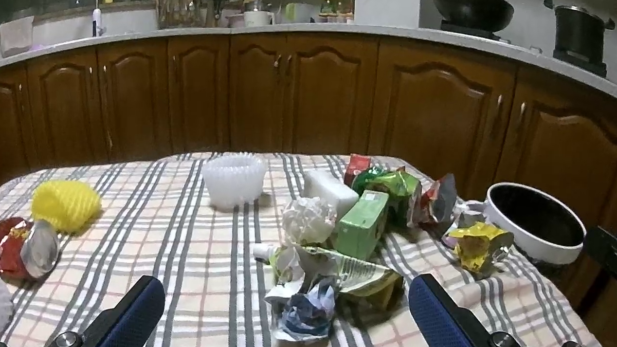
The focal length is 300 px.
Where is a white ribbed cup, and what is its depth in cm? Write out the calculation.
Pixel: (233, 177)
Opposite edges: (206, 188), (265, 172)
Size in the image = √((265 − 206)² + (188 − 172)²) = 61 px
Actual size ≈ 7.8 cm
Depth = focal length × actual size / size in the image = 300 × 7.8 / 61 = 38.4 cm
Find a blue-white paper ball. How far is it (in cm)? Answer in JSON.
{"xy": [308, 312], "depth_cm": 20.4}
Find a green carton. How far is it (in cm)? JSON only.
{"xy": [362, 222], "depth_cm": 28.1}
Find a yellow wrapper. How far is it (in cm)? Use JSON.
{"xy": [478, 247], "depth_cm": 26.0}
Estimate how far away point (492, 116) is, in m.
0.66
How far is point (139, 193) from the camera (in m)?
0.40
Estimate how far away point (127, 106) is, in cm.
124.1
